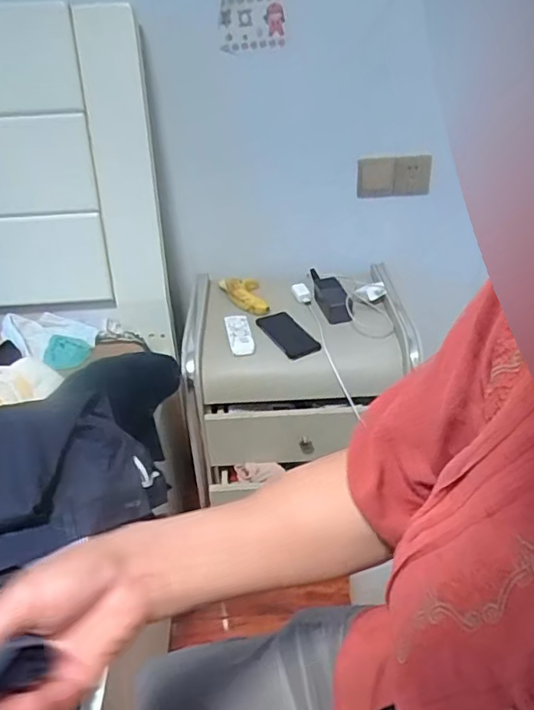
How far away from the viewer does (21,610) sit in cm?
30.1

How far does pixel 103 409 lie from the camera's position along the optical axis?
79.6 cm

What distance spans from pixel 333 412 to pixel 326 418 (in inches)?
0.75

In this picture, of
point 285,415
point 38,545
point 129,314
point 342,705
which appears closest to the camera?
point 342,705

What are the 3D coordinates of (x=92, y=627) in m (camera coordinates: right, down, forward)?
(-0.100, 0.156, 0.316)

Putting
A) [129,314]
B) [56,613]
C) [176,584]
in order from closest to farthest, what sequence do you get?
[56,613] → [176,584] → [129,314]

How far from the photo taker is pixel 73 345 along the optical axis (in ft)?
4.08

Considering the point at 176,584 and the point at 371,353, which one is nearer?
the point at 176,584

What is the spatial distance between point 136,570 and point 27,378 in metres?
0.88

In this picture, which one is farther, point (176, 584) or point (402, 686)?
point (176, 584)

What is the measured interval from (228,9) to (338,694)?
1150 mm

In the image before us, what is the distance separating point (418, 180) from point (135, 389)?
84.3cm

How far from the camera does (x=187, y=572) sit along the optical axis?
0.35 meters

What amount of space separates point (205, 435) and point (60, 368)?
39.4 cm

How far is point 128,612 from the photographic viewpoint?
327mm

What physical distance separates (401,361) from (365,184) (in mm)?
441

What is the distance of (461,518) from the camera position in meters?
0.28

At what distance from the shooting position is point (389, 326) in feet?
3.90

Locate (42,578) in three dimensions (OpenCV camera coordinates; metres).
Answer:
(-0.126, 0.126, 0.311)

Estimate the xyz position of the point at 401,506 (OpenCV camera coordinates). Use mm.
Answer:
(93, 105, 384)

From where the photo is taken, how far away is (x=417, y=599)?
28.3 cm

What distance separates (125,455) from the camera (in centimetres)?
75.0

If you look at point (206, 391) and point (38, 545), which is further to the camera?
point (206, 391)
